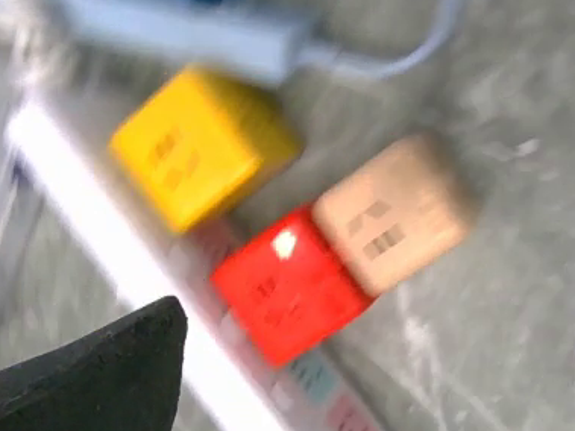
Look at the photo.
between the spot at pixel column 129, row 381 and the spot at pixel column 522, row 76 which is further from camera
the spot at pixel column 522, row 76
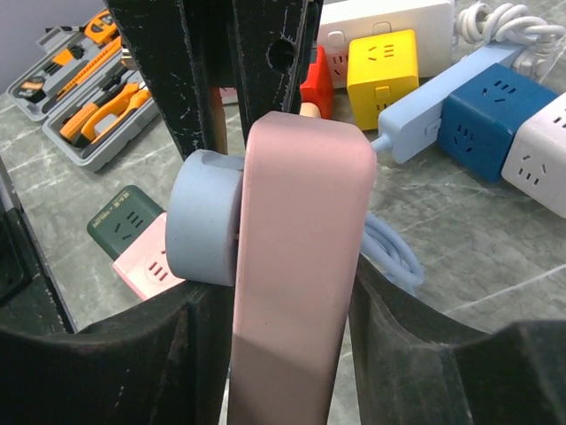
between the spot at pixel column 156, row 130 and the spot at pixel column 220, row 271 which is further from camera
the spot at pixel column 156, row 130
